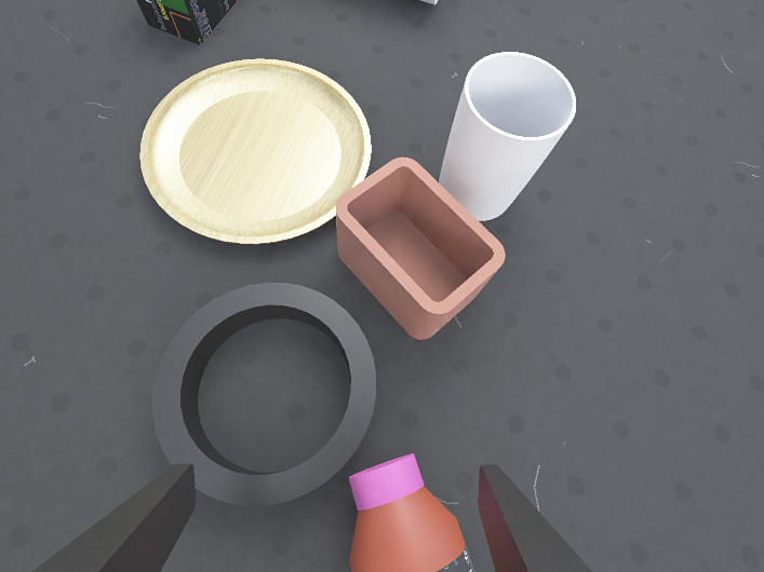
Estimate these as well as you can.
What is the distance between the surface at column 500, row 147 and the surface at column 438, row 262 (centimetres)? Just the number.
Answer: 7
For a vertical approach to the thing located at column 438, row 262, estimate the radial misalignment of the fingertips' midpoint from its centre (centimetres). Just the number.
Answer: 11
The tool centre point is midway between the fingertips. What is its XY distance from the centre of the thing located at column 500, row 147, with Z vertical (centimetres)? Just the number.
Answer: 18
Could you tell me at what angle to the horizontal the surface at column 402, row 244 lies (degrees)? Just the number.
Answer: 0
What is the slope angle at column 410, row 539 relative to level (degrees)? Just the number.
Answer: 29
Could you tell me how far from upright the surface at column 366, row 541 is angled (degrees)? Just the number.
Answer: 36
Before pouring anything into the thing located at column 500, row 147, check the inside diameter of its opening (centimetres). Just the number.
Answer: 5
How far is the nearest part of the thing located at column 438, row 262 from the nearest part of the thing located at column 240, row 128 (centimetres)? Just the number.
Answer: 1
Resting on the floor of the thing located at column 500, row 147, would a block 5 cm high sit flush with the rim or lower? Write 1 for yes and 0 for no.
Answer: 1
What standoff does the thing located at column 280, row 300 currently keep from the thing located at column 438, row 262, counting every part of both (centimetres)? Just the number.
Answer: 2
